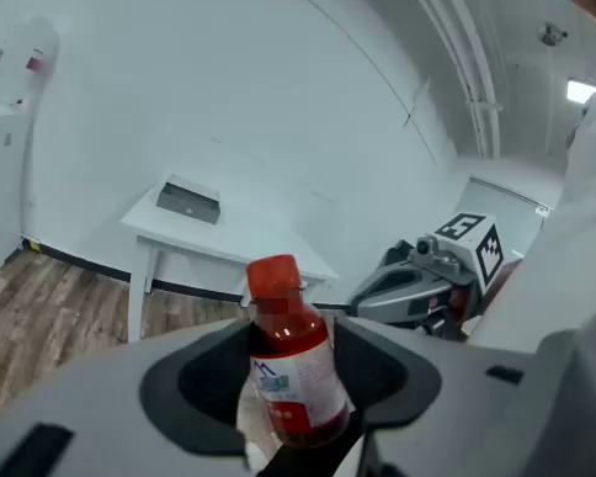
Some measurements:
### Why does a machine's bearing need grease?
Grease reduces friction and wear between the bearing's moving parts.

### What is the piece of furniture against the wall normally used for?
It is a table, used for putting things on.

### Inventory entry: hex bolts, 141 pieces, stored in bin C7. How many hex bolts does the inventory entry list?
141 pieces

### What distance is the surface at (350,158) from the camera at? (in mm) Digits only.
1187

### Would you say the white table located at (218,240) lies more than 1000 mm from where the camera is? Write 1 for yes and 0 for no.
0

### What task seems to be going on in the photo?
A gripper is holding a bottle, perhaps to pick it up or move it.

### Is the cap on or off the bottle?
The cap is on.

